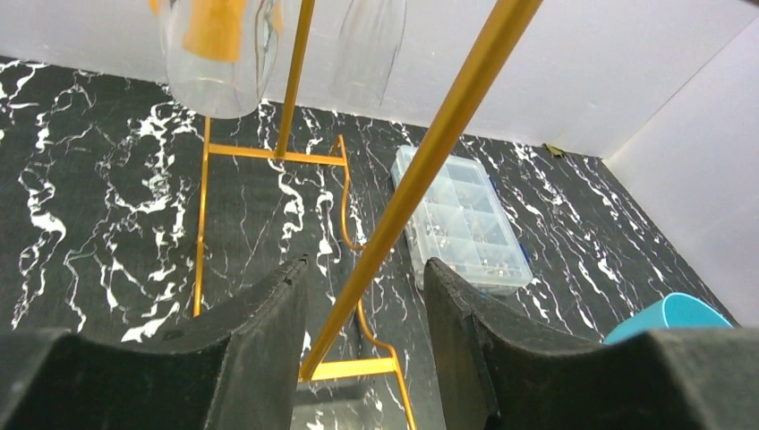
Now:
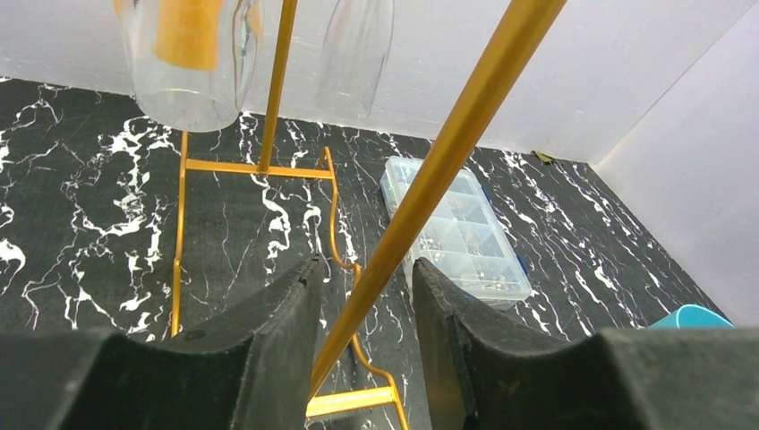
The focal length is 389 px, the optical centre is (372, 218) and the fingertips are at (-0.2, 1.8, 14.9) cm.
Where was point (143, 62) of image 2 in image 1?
[176, 53]
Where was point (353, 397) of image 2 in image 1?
[358, 365]
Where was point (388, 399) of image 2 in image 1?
[389, 369]
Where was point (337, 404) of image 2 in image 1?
[343, 370]
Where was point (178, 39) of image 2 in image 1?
[207, 34]
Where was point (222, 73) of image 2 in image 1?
[245, 65]
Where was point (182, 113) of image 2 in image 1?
[208, 100]
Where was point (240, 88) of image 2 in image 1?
[261, 80]
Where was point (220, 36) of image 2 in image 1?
[244, 32]
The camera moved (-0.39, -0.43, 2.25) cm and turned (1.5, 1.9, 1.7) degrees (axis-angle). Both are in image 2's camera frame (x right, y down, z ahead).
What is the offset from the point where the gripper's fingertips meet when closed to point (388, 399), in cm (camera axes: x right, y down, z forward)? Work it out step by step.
Match in image 1: (389, 369)
Lens distortion: small
Without the rotation = (389, 369) rotated by (-1.5, -1.9, -1.7) degrees = (381, 380)
Shift in y = 380 − 399 = -19 px
Pixels from centre = 380 − 218 = 162 px
Depth = (focal length × move down − pixels from centre × move ahead) / shift = (389 × (-0.43) − 162 × 2.25) / (-19) = (-167.27 − 364.5) / (-19) = -531.77 / (-19) = 28.0 cm
Right of the camera = (x − centre x) × depth / focal length = (388 − 372) × 28.0 / 389 = 1.2 cm
Down from the camera = (y − centre y) × depth / focal length = (399 − 218) × 28.0 / 389 = 13.0 cm
Offset = (right, down, depth) − fingertips = (1.2, 13.0, 28.0) − (-0.2, 1.8, 14.9) = (1.4, 11.2, 13.1) cm
If I closed now, would that point be between the fingertips? no
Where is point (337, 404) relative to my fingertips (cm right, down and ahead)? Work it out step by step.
Match in image 1: (343, 370)
Lens distortion: small
Without the rotation = (343, 370) rotated by (-1.5, -1.9, -1.7) degrees = (334, 383)
Shift in y = 383 − 404 = -21 px
Pixels from centre = 383 − 218 = 165 px
Depth = (focal length × move down − pixels from centre × move ahead) / shift = (389 × (-0.43) − 165 × 2.25) / (-21) = (-167.27 − 371.25) / (-21) = -538.52 / (-21) = 25.6 cm
Right of the camera = (x − centre x) × depth / focal length = (337 − 372) × 25.6 / 389 = -2.3 cm
Down from the camera = (y − centre y) × depth / focal length = (404 − 218) × 25.6 / 389 = 12.2 cm
Offset = (right, down, depth) − fingertips = (-2.3, 12.2, 25.6) − (-0.2, 1.8, 14.9) = (-2.1, 10.4, 10.7) cm
If I closed now, would that point be between the fingertips? no
